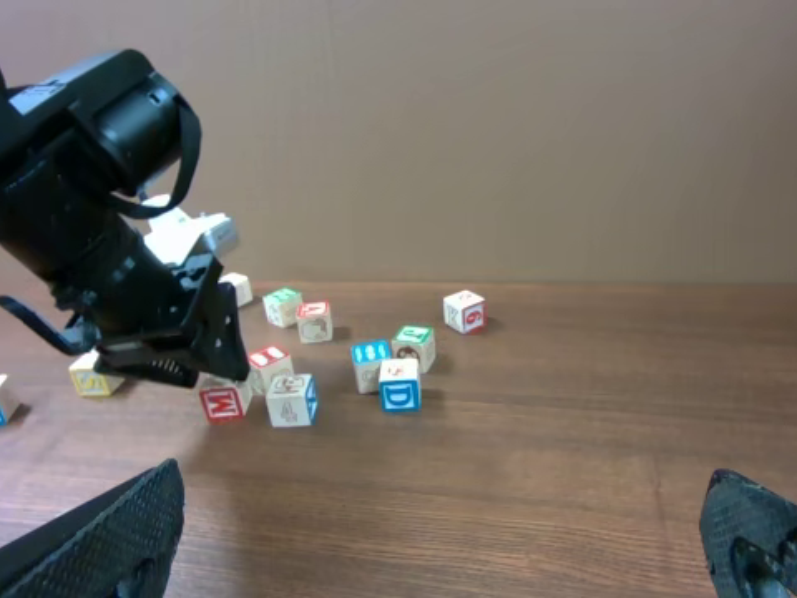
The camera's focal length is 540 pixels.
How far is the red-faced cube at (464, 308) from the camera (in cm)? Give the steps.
Physical size ≈ 4.0 cm
Edges: (464, 291), (464, 333)
Size in pixels = 333 - 291 = 42 px
Depth = focal length · physical size / size in pixels = 540 · 4.0 / 42 = 51.4 cm
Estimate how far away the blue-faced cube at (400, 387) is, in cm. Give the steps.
Physical size ≈ 3.9 cm
Edges: (400, 359), (400, 411)
Size in pixels = 411 - 359 = 52 px
Depth = focal length · physical size / size in pixels = 540 · 3.9 / 52 = 40.5 cm
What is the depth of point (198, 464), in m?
0.377
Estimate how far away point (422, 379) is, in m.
0.456
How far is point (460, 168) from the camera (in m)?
0.587
